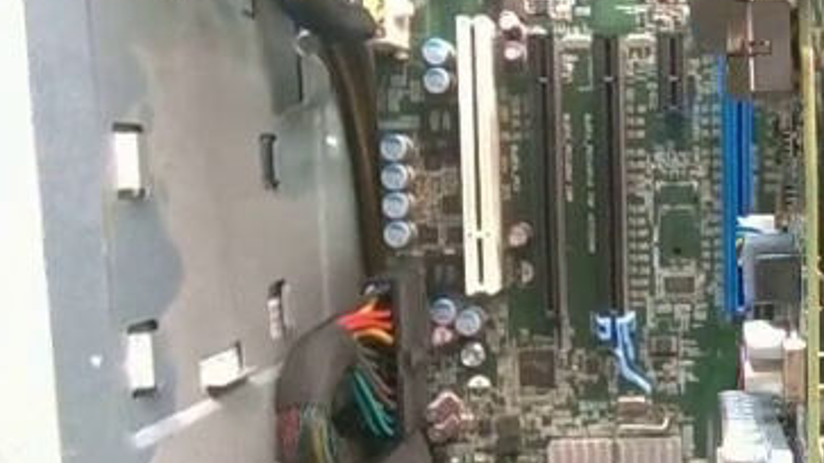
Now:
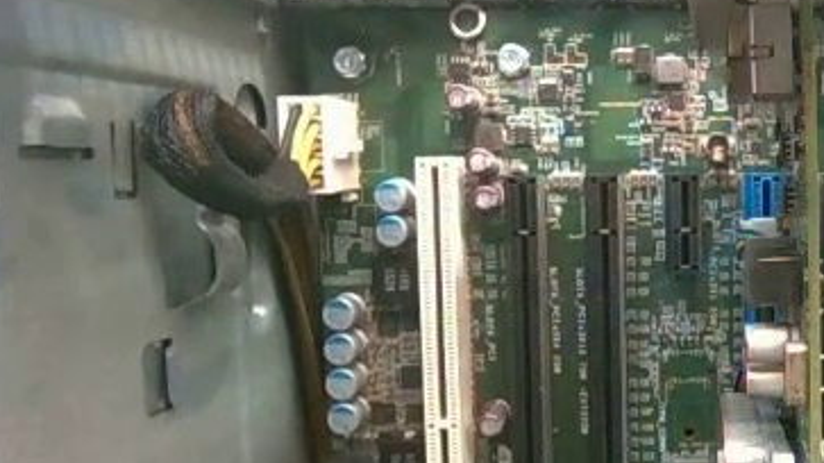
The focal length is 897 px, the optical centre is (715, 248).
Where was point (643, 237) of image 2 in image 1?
[639, 89]
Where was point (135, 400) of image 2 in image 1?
[254, 171]
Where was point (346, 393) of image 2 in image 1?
[399, 213]
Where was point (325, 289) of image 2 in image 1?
[381, 130]
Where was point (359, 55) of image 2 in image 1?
out of view
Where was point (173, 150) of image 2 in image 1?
out of view
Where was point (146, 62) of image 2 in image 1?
out of view
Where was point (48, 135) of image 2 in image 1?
out of view
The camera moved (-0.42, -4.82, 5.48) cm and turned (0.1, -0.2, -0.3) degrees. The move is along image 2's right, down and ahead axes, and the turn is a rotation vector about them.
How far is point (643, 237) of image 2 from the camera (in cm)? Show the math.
In image 1: (639, 89)
Lens distortion: small
Without the rotation = (639, 89) rotated by (-0.1, 0.2, 0.3) degrees = (643, 90)
Disparity in y = 90 - 237 = -147 px
Pixels from centre = 90 - 248 = -158 px
Depth = (focal length * move down - pixels from centre * move ahead) / disparity = (897 * (-4.82) - (-158) * 5.48) / (-147) = (-4323.54 - (-865.84)) / (-147) = -3457.7 / (-147) = 23.5 cm
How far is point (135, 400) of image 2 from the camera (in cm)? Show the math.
In image 1: (254, 171)
Lens distortion: too large to triangulate
Depth by eye ≈ 16.8 cm
